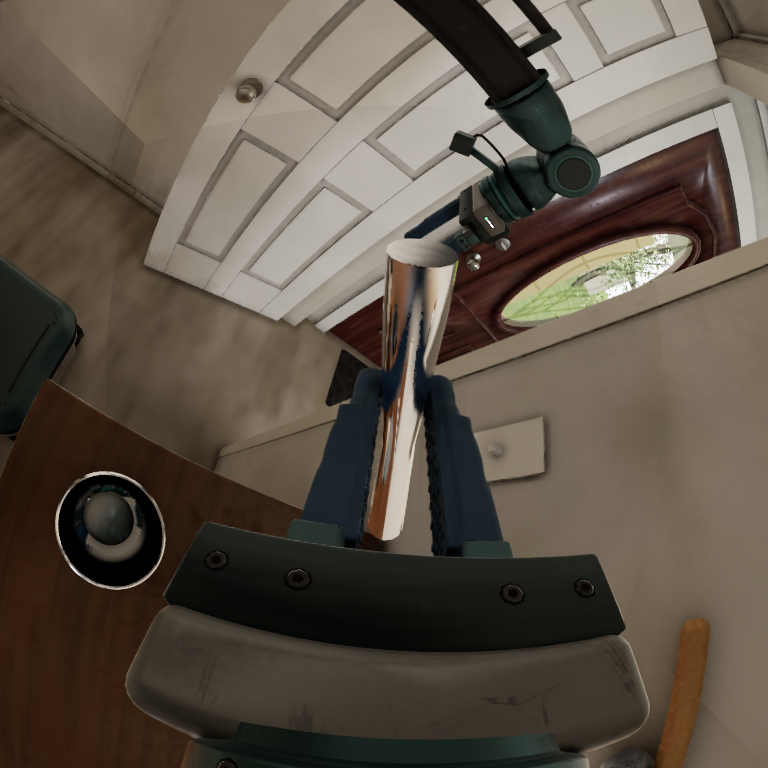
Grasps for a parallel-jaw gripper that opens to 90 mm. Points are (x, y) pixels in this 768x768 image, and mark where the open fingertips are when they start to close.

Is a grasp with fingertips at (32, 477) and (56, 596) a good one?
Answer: No

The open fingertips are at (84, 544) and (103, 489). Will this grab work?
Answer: No

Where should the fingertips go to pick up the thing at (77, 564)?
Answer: [[71, 571], [119, 463]]

